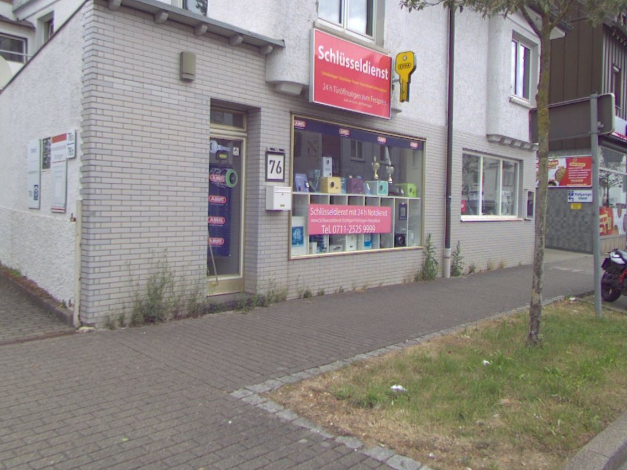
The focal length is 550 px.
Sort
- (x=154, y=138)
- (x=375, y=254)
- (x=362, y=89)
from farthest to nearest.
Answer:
(x=375, y=254)
(x=362, y=89)
(x=154, y=138)

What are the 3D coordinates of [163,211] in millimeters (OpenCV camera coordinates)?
(-1741, -257, 6205)

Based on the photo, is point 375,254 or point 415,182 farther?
point 415,182

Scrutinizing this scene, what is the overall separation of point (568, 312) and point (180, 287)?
543 centimetres

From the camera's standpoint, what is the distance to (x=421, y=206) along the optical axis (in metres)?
11.0

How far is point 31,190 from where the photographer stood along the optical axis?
7129 millimetres

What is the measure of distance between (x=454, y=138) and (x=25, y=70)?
27.1 feet

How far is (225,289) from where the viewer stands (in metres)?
7.42

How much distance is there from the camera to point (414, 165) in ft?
36.2

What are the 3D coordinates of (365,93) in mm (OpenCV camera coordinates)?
(807, -2146, 8650)

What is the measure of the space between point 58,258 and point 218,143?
2.89m

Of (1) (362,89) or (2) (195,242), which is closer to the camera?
(2) (195,242)

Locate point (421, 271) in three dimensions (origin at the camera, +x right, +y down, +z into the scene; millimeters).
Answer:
(2029, 661, 10810)

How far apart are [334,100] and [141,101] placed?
313cm

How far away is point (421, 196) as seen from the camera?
35.9ft

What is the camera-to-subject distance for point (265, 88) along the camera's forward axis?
7.39 meters

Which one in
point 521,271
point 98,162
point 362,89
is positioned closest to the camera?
point 98,162

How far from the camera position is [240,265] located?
764 centimetres

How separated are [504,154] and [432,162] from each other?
3.76 meters

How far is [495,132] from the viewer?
13.1 meters

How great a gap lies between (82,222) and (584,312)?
6857 millimetres

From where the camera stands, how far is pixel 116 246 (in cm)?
576

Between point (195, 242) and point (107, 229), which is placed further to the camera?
point (195, 242)
